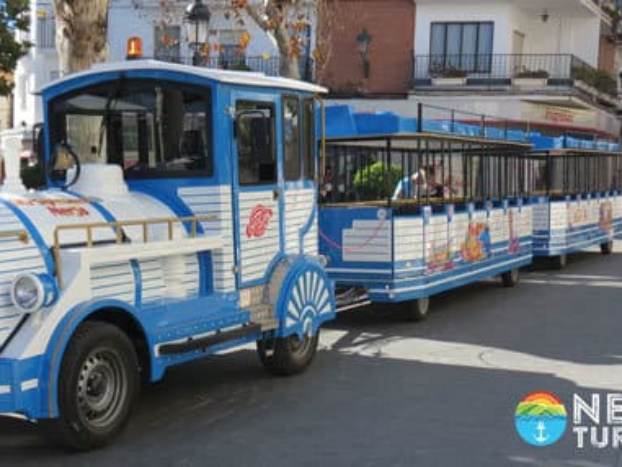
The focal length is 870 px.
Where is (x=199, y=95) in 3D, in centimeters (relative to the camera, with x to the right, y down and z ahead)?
(-85, -106, 661)

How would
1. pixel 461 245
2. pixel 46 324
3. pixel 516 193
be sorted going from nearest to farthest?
pixel 46 324, pixel 461 245, pixel 516 193

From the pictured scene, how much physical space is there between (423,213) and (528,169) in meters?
6.09

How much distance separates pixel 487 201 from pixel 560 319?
2488 millimetres

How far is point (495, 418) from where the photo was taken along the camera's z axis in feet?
20.9

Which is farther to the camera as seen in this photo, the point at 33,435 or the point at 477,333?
the point at 477,333

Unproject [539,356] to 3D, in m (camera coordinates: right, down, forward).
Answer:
(2.20, 1.19, 8.59)

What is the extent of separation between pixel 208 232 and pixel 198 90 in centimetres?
109

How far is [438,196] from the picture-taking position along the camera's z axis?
11709mm

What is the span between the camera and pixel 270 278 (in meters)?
7.28

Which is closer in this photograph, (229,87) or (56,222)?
(56,222)

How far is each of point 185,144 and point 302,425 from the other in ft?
7.59

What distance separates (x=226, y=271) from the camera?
21.9ft

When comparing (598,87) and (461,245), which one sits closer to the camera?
(461,245)

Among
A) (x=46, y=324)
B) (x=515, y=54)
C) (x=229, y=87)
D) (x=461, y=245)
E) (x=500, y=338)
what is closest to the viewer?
(x=46, y=324)

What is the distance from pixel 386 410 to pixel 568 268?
11.3 m

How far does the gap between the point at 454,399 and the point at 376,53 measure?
21.3 metres

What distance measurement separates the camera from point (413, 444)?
567 centimetres

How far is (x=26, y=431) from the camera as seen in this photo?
5.78 meters

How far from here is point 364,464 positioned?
17.3 ft

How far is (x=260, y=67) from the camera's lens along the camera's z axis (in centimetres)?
2715

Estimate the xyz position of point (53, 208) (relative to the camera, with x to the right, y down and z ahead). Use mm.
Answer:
(-1709, -168, 5629)

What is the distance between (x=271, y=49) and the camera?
1085 inches
